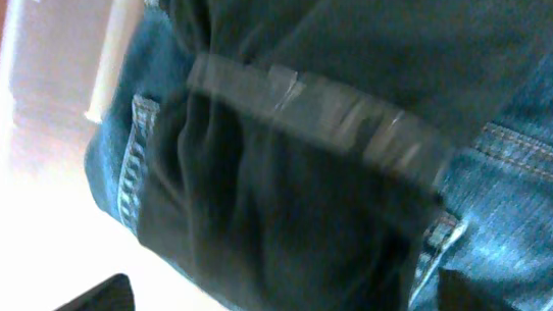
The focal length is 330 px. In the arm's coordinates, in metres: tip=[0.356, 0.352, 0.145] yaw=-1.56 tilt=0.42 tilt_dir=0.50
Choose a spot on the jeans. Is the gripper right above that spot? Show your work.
Jeans: at (513, 235)
Going straight down, the gripper lands at: (282, 270)
Offset right in the picture ≈ 0.078 m
Offset up in the picture ≈ 0.011 m
Picture right, in the arm's axes = (cos(yaw), sin(yaw)) = (cos(-1.56), sin(-1.56)) = (0.011, -1.000)
Picture up, in the arm's axes = (-sin(yaw), cos(yaw)) = (1.000, 0.011)
Move = offset right * picture right + offset up * picture up = 0.078 * (0.011, -1.000) + 0.011 * (1.000, 0.011) = (0.012, -0.078) m
Target = tip + move = (0.356, 0.352) + (0.012, -0.078) = (0.368, 0.274) m
Distance to move = sqrt(0.012^2 + (-0.078)^2) = 0.079 m
Lined up (within 0.02 m)? 0.079 >= 0.02, so no
